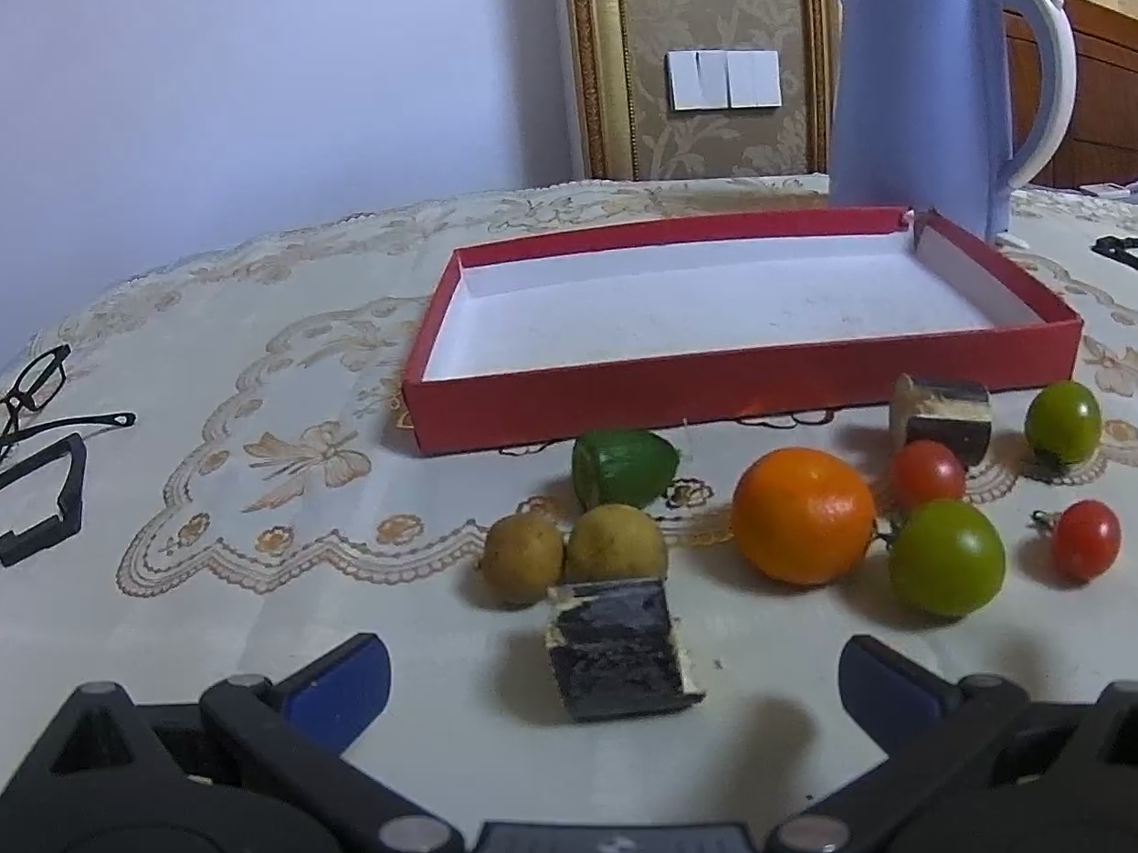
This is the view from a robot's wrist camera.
Could you tell me whether the orange would fit into a gap 66 mm wide? Return a boolean.
True
Is the smooth lavender plastic kettle nearer to the camera than the small red tomato at (x=928, y=471), or the other way round?
small red tomato
What is the true 3D distance from the smooth lavender plastic kettle at (x=922, y=100) to the orange at (x=801, y=504) in mm? Number only.
373
